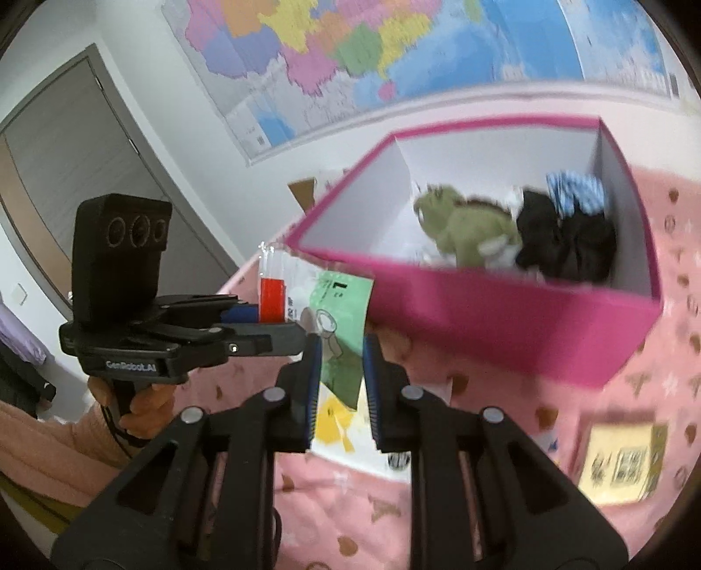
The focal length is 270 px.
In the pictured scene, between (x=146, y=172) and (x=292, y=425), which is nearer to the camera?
(x=292, y=425)

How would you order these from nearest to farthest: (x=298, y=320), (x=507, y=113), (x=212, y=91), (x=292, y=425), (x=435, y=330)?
(x=292, y=425), (x=298, y=320), (x=435, y=330), (x=507, y=113), (x=212, y=91)

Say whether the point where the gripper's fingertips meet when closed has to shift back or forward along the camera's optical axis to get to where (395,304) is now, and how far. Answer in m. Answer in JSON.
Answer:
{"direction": "forward", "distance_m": 0.069}

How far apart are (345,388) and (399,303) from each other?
0.09 m

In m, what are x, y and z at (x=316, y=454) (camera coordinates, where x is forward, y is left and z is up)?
(0.187, 0.019, -0.148)

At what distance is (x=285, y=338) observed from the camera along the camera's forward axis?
0.14 meters

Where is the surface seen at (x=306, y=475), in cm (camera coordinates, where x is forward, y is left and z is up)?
(17.5, 2.7, -16.4)

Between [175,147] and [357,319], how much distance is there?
1301 millimetres

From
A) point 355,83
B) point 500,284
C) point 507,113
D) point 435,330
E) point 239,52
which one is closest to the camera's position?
point 500,284

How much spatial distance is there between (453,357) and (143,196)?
145.6cm

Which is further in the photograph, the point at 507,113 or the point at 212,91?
the point at 212,91

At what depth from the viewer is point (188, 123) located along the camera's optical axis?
29.26 inches

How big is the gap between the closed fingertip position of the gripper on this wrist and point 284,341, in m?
0.03

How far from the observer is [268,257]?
0.16m

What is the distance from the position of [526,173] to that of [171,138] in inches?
50.61

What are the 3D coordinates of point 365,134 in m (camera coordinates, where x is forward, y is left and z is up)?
(0.410, -0.043, 0.236)

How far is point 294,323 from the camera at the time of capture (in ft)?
0.47

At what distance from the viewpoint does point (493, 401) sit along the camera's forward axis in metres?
0.16

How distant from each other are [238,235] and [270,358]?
107.5cm

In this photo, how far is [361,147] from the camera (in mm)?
437

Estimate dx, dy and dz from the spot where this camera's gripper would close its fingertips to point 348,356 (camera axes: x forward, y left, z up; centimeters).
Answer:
(-1.0, -0.2, -0.1)

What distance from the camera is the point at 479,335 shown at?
6.25 inches

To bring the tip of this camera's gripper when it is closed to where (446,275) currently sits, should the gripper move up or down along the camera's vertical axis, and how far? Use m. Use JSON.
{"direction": "up", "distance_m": 0.036}

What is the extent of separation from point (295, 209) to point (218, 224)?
811mm

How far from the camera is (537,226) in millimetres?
193

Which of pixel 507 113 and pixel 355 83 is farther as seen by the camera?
pixel 355 83

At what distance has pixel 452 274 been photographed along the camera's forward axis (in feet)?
0.43
